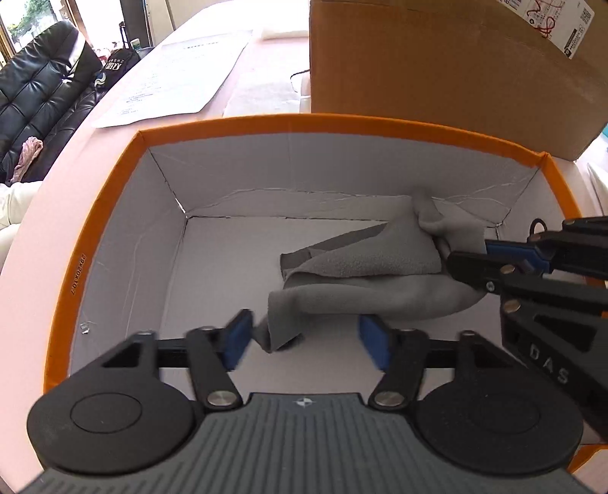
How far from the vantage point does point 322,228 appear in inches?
9.03

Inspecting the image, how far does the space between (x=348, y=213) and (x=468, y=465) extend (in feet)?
0.663

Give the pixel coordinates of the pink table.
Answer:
[46, 213]

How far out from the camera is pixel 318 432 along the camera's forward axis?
4.8 cm

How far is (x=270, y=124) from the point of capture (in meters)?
0.160

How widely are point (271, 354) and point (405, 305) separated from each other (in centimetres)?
9.7

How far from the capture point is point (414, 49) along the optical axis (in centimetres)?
19.1

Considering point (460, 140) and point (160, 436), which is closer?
point (160, 436)

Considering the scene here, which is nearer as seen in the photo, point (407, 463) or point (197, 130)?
point (407, 463)

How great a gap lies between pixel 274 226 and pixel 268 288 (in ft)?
0.177

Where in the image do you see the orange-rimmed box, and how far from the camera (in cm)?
(114,198), 14.1 cm

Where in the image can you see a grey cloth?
(361,277)

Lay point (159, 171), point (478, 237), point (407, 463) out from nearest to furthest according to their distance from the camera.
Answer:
point (407, 463) → point (478, 237) → point (159, 171)

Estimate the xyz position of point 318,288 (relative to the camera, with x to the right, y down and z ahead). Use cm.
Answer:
(0.7, 2.1, 14.3)

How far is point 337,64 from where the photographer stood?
0.214 meters

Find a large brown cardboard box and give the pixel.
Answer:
(437, 72)

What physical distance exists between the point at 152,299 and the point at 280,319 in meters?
0.106

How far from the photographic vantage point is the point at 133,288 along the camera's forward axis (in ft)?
0.536

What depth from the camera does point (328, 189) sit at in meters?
0.209

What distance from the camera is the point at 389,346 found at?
9.4 cm

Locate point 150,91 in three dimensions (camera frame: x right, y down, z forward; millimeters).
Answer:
(-251, -254, 361)
